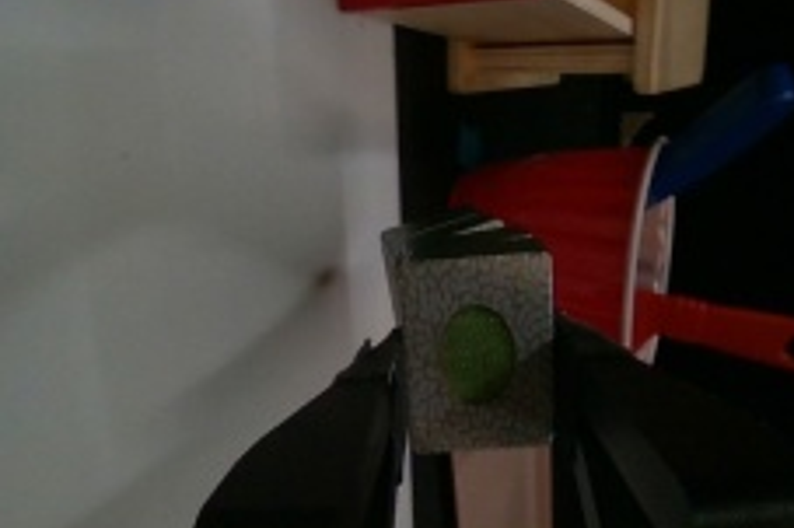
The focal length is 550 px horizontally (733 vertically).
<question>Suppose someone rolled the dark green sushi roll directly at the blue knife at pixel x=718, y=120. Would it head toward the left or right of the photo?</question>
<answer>Right</answer>
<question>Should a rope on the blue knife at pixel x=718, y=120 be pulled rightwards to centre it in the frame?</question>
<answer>No</answer>
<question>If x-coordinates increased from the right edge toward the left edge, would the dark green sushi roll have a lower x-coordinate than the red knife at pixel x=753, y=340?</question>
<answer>No</answer>
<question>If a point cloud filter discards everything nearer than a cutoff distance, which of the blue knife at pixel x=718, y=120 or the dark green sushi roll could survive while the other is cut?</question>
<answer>The blue knife</answer>
